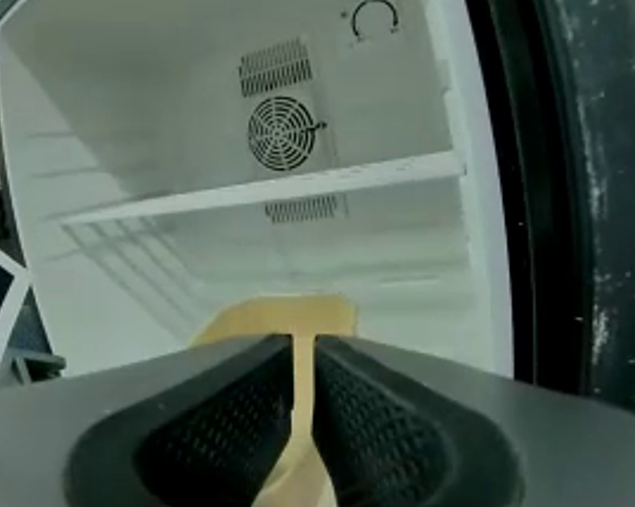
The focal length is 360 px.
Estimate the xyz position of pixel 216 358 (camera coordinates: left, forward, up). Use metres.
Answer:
(0.026, 0.094, -0.028)

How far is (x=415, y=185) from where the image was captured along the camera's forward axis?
1.160 ft

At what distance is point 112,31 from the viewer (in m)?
0.287

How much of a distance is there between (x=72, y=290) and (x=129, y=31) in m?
0.280

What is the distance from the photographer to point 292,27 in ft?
1.099

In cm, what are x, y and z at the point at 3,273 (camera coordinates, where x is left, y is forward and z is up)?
(11.0, 10.4, -1.3)

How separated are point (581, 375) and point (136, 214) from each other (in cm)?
28.6

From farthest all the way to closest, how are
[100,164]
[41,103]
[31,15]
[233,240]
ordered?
[233,240]
[100,164]
[41,103]
[31,15]

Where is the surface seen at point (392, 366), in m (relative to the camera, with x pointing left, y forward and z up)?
(-0.019, 0.093, -0.029)

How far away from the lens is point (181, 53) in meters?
0.383

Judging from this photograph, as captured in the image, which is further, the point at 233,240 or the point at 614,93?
the point at 233,240

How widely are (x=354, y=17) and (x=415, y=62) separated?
0.263 ft

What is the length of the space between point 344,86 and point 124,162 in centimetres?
27.6

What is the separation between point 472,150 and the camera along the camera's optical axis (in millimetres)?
128

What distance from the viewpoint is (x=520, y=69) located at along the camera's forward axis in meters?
0.078

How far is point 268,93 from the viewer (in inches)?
14.66

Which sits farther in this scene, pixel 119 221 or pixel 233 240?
pixel 233 240

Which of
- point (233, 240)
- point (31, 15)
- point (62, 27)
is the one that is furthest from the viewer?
point (233, 240)

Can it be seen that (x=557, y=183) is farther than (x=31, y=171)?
No

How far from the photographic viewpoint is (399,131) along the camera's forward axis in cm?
33.8

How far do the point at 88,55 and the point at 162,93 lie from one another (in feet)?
0.386

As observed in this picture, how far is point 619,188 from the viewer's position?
0.070 metres

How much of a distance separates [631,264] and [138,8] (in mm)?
382
